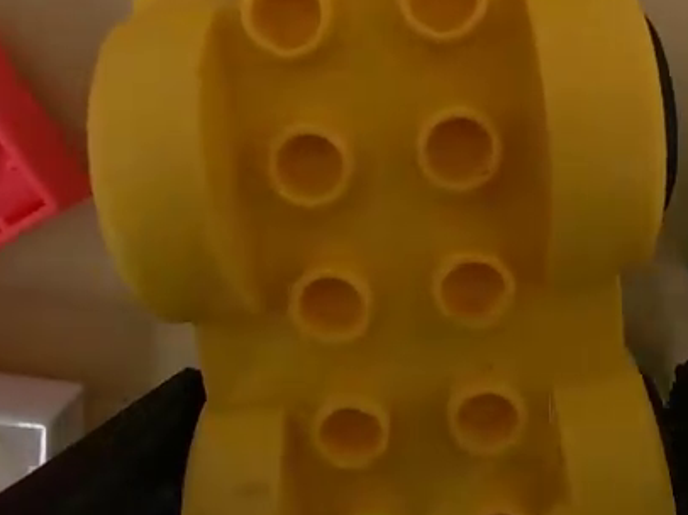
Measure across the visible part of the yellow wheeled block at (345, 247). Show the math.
Actual size: about 5.4 cm
Edges: (115, 254), (654, 238)
Size in the image = sqrt((654 - 115)^2 + (254 - 238)^2) = 539 px
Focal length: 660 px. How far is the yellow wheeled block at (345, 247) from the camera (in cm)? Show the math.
Depth = focal length * actual size / size in the image = 660 * 5.4 / 539 = 6.6 cm
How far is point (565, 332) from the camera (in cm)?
7.5
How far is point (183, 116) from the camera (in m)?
0.06
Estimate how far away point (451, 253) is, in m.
0.07
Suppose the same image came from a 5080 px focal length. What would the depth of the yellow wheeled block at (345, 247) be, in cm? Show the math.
Depth = focal length * actual size / size in the image = 5080 * 5.4 / 539 = 50.9 cm
